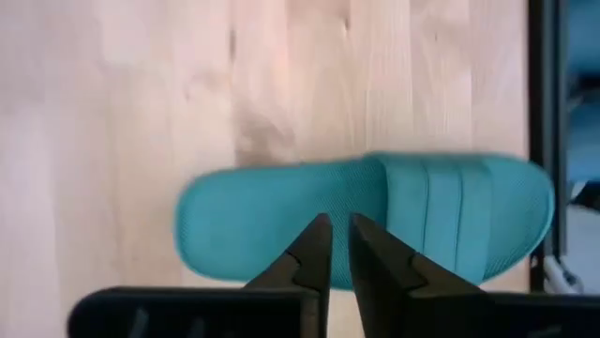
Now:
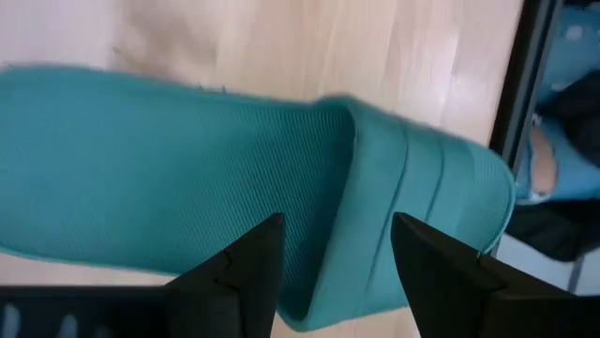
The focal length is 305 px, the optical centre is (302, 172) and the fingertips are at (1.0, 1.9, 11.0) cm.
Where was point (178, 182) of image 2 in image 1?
[285, 225]
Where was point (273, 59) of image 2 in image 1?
[330, 131]
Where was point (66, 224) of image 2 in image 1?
[232, 260]
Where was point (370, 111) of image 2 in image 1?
[395, 158]
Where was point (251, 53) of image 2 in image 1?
[315, 131]
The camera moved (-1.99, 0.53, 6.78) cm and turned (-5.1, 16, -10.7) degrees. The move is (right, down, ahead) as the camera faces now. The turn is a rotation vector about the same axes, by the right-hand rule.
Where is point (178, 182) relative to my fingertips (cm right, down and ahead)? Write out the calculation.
Match in image 1: (285, 225)
Lens distortion: small, but there's too little parallax to triangulate reliably
Depth ≈ 12.2 cm
Right of the camera = (x - centre x) × depth / focal length = (178 - 302) × 12.2 / 305 = -5.0 cm
Down from the camera = (y - centre y) × depth / focal length = (182 - 172) × 12.2 / 305 = 0.4 cm
Offset = (right, down, depth) - fingertips = (-5.0, 0.4, 12.2) - (1.0, 1.9, 11.0) = (-6.0, -1.5, 1.2) cm
Would the fingertips close on that exact spot? no
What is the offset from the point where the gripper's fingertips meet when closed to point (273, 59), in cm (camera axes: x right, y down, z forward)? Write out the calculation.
Match in image 1: (330, 131)
Lens distortion: small
Without the rotation = (330, 131) rotated by (5.1, -16, 10.7) degrees = (254, 100)
Shift in y = 100 - 59 = 41 px
Pixels from centre = 100 - 172 = -72 px
Depth = (focal length × move down - pixels from centre × move ahead) / shift = (305 × 0.53 - (-72) × 6.78) / 41 = (161.65 - (-488.16)) / 41 = 649.81 / 41 = 15.8 cm
Right of the camera = (x - centre x) × depth / focal length = (273 - 302) × 15.8 / 305 = -1.5 cm
Down from the camera = (y - centre y) × depth / focal length = (59 - 172) × 15.8 / 305 = -5.9 cm
Offset = (right, down, depth) - fingertips = (-1.5, -5.9, 15.8) - (1.0, 1.9, 11.0) = (-2.5, -7.8, 4.8) cm
Would the fingertips close on that exact spot? no
